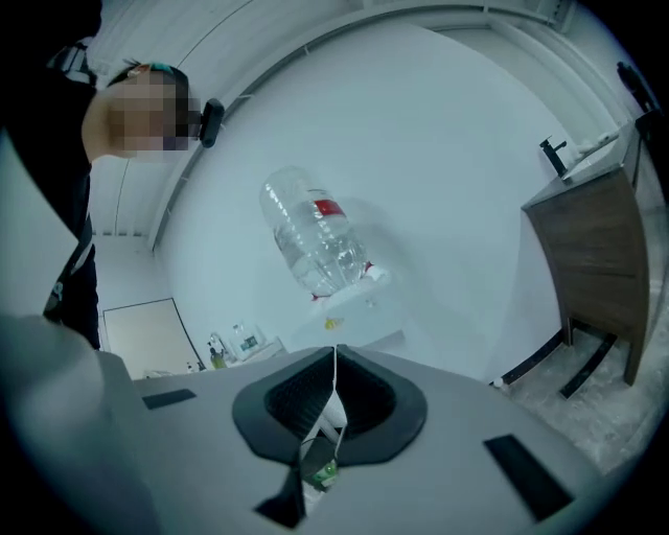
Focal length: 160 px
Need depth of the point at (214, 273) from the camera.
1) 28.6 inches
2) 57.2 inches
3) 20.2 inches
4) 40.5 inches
4
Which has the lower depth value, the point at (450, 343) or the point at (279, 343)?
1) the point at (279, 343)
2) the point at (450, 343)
2
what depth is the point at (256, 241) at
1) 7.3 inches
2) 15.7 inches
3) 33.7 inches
3
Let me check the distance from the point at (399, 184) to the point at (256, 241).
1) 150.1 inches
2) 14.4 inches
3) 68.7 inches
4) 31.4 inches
4
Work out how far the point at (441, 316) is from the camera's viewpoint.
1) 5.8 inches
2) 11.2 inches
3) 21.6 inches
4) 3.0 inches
3
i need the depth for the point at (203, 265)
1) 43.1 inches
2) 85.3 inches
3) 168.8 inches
1
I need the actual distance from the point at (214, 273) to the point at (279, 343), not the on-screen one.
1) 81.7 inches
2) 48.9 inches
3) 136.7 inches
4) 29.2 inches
4
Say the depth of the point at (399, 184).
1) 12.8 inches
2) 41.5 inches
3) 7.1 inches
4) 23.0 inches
4
